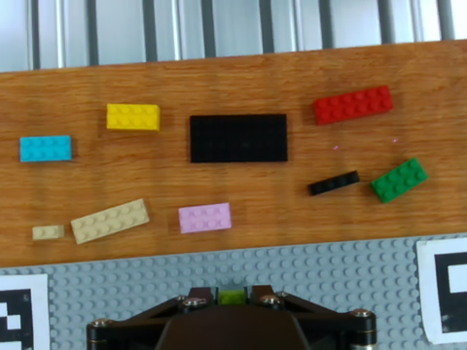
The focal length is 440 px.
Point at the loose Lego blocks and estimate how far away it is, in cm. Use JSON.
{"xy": [204, 218], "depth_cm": 28.2}
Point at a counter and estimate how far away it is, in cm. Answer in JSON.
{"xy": [464, 116], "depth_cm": 29.3}
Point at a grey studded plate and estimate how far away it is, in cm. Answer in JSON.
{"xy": [309, 277], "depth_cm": 28.4}
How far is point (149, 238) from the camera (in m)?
0.291
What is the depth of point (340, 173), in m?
0.292
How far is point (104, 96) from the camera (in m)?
0.298
